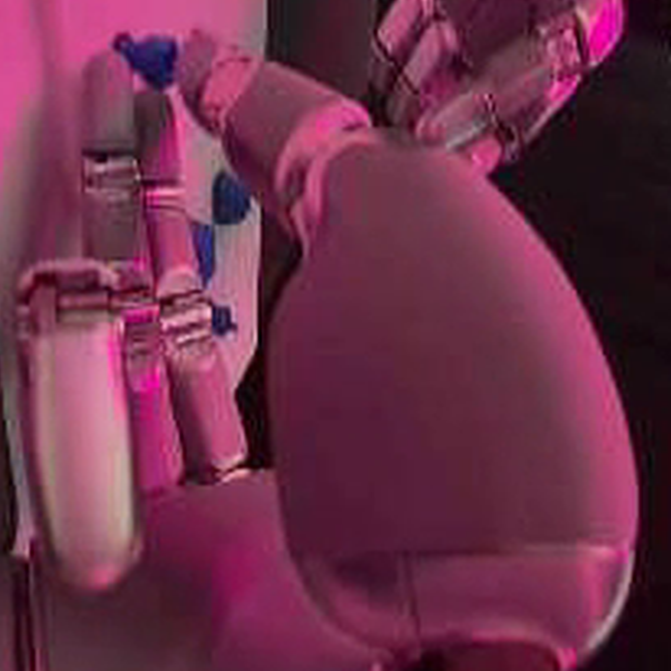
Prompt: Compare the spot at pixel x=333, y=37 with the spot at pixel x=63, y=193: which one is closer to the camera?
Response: The spot at pixel x=63, y=193 is in front.

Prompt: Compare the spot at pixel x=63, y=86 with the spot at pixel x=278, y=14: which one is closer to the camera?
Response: The spot at pixel x=63, y=86 is in front.

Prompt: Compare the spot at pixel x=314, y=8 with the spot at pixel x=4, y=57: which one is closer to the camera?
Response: The spot at pixel x=4, y=57 is in front.

